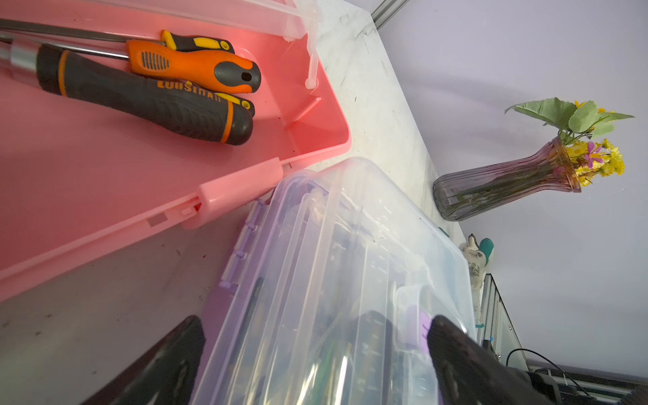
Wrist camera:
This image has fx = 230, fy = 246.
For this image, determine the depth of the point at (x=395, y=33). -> About 594mm
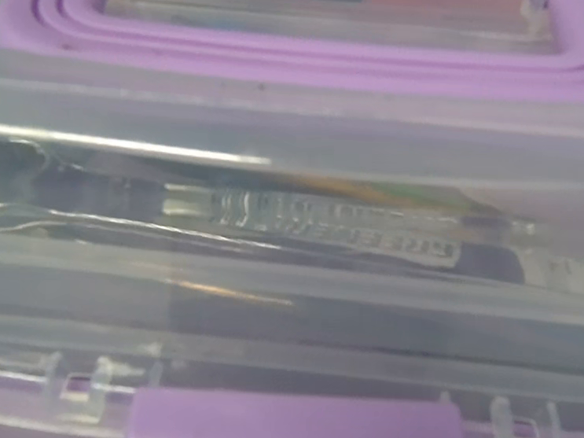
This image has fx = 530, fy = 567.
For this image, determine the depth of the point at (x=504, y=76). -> About 84mm
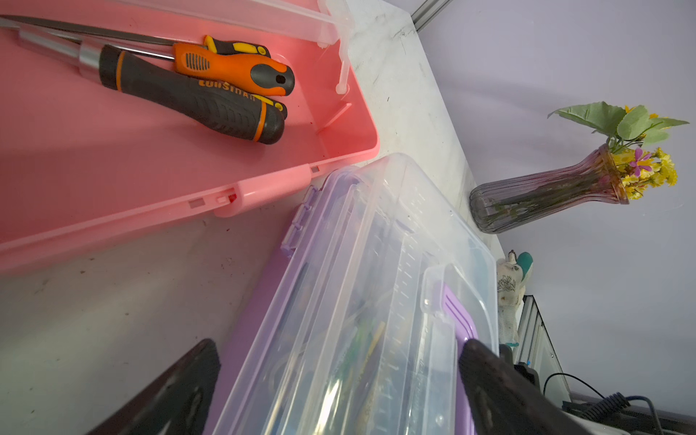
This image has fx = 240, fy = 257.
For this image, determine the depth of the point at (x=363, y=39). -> About 401mm
